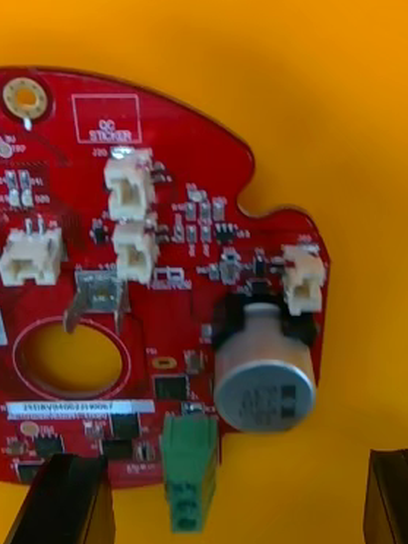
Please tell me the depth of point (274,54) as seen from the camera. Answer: approx. 9.1 centimetres
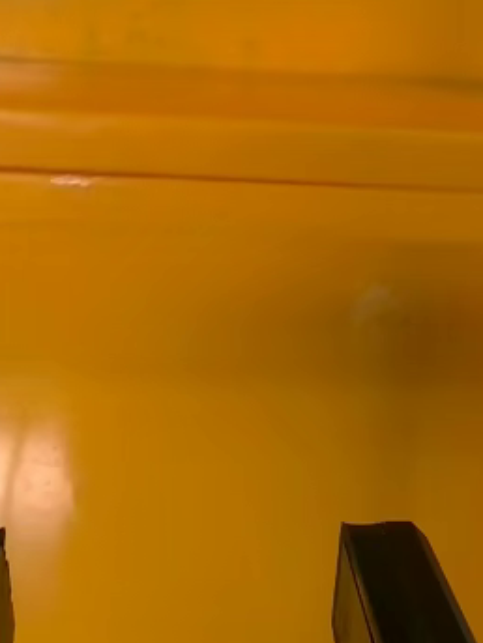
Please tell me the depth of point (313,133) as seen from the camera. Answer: approx. 18.4 centimetres
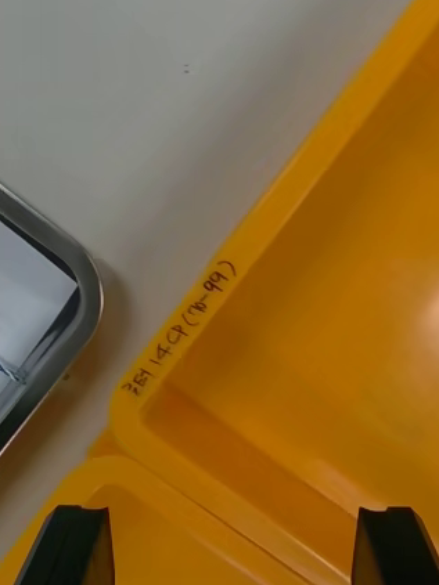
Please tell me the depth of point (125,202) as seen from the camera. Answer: approx. 31.5 centimetres
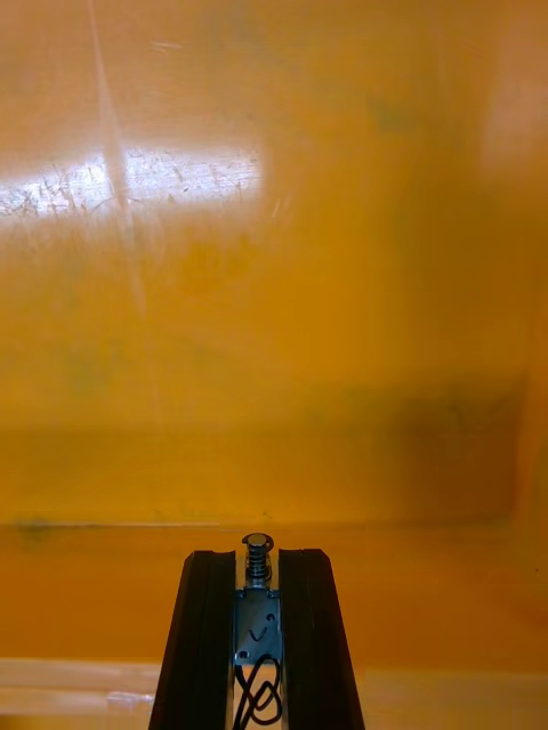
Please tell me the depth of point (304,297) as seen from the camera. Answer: approx. 17.3 centimetres
